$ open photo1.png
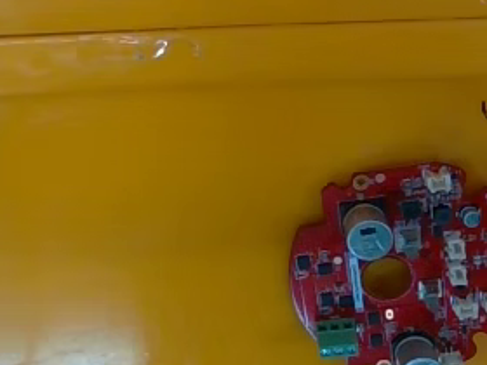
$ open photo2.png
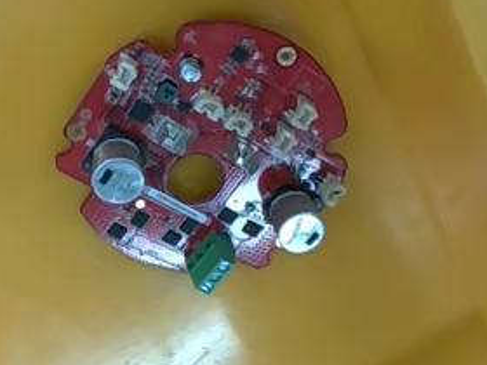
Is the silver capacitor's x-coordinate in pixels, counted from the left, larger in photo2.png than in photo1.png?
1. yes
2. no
2. no
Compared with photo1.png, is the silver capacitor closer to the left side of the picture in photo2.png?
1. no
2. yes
2. yes
